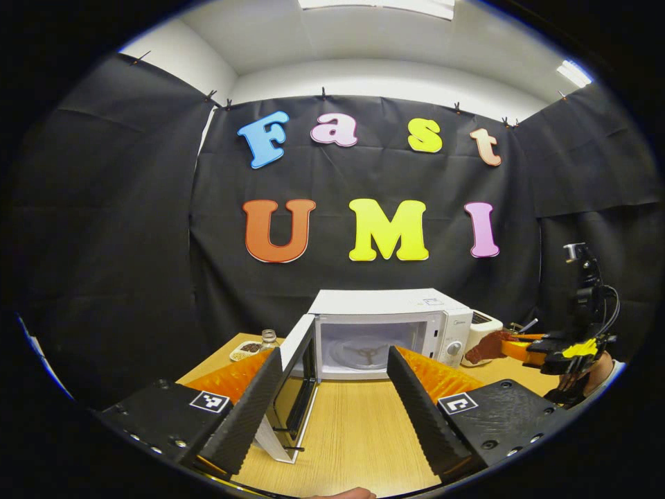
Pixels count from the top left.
Please compute the straight-line distance between the spot at pixel (290, 238) and the spot at pixel (485, 362). (in m) Format: JSON
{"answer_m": 0.891}
What depth would a depth sensor at the camera report for the spot at pixel (334, 416)? (in m) Format: JSON
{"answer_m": 0.347}
How far away does the spot at pixel (205, 208) sit from the point where this was shot? (in m) Format: JSON
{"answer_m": 0.855}
For the spot at pixel (204, 389) and the spot at pixel (421, 249), whose distance to the camera is larger? Format: JSON
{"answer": "spot at pixel (421, 249)"}
The spot at pixel (485, 362) further away than the spot at pixel (458, 393)? Format: JSON
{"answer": true}
Guess how far the spot at pixel (290, 238) is from the lens. (in m) Format: JSON
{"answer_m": 0.896}
distance from the spot at pixel (205, 208) to the spot at pixel (334, 416)? (in m) Format: JSON
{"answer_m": 0.979}
